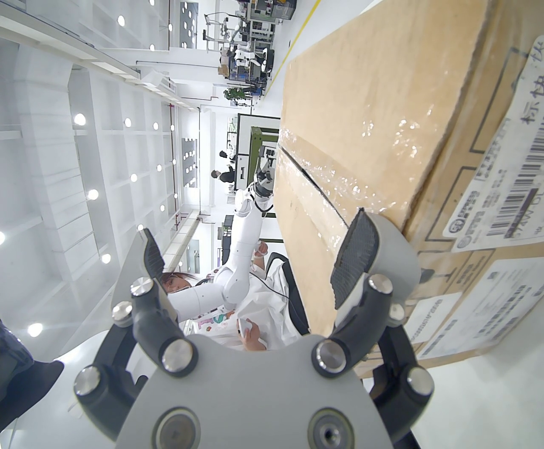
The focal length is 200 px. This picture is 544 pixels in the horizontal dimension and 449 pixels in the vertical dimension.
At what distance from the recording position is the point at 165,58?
211.45 inches

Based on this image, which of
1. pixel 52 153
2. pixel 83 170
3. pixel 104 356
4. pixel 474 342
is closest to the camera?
pixel 104 356

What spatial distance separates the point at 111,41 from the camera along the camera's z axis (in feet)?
14.37

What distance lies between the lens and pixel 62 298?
3.83m

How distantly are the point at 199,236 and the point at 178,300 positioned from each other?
6452 millimetres

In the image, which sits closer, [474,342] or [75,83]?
[474,342]

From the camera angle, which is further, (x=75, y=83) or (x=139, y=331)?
(x=75, y=83)

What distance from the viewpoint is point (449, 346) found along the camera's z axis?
0.467ft

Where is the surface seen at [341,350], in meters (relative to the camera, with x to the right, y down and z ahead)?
(0.023, 0.040, 0.058)

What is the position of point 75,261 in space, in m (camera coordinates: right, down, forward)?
(-4.089, 0.994, 4.172)

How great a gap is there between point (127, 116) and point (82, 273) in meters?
4.18

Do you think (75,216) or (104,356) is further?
(75,216)

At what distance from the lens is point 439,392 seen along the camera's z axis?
8.03 inches

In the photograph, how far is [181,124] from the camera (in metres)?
6.93

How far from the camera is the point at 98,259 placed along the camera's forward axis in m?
4.70

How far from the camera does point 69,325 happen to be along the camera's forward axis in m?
3.86

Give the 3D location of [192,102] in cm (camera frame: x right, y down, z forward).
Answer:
(-247.1, -380.8, 676.4)

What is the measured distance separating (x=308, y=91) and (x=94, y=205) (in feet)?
19.93

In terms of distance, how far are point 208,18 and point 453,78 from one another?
297.62 inches

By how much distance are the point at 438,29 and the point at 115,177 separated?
6461 millimetres

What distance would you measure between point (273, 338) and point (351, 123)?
0.92 meters

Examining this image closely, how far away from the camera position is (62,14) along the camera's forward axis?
10.153 ft

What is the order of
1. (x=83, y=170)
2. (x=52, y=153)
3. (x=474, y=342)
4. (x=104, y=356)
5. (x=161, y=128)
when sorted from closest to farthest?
(x=104, y=356) → (x=474, y=342) → (x=52, y=153) → (x=83, y=170) → (x=161, y=128)
